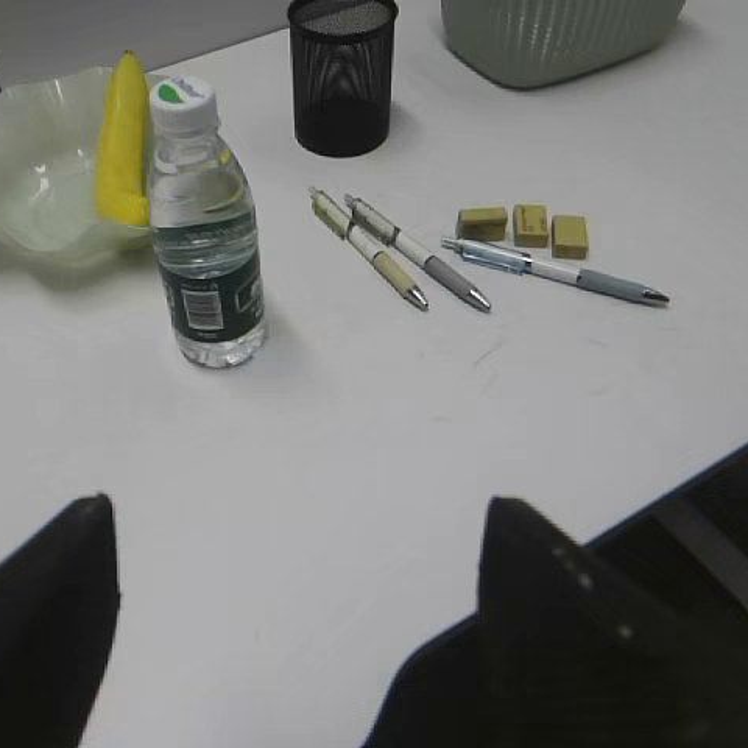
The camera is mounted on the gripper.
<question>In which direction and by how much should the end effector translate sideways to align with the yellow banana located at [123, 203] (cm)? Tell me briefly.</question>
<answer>Close to 11.0 centimeters left.</answer>
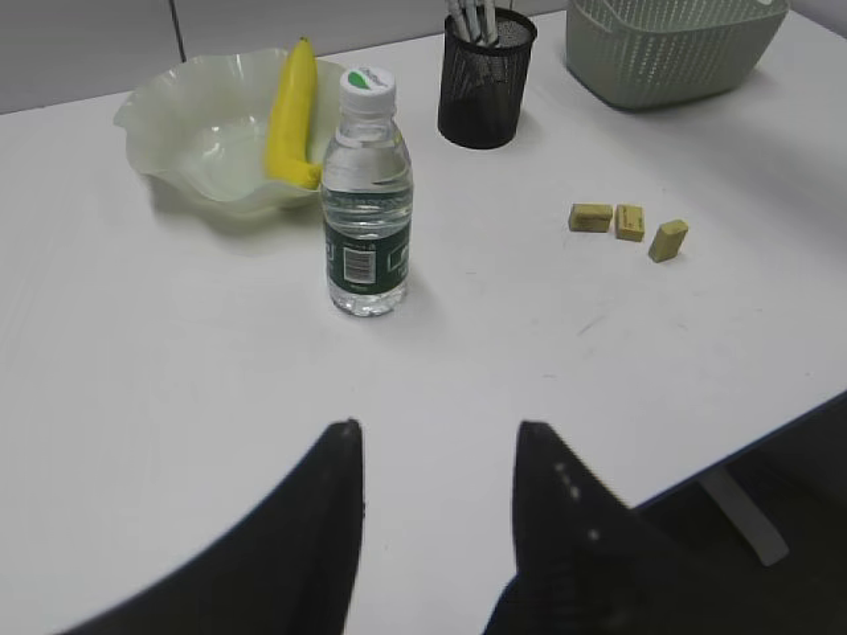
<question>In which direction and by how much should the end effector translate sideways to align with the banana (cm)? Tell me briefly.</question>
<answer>Close to 11.4 centimeters left.</answer>
